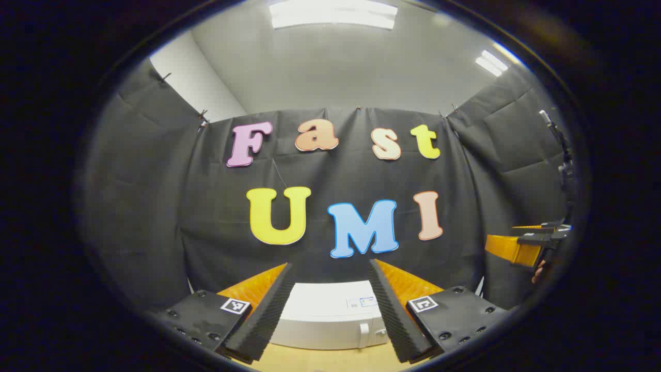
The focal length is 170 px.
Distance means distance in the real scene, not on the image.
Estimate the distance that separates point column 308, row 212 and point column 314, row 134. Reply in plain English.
That's roughly 542 mm.
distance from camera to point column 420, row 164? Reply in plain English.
I'd estimate 926 mm.
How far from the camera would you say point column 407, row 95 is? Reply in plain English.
Close to 1951 mm.
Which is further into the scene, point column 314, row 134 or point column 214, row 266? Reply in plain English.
Point column 314, row 134 is further away.
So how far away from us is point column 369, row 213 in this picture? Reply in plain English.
Depth: 820 mm.
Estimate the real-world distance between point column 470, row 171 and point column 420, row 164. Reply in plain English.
Around 404 mm, point to point.
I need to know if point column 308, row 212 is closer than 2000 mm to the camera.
yes
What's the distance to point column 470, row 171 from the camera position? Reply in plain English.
Around 815 mm.
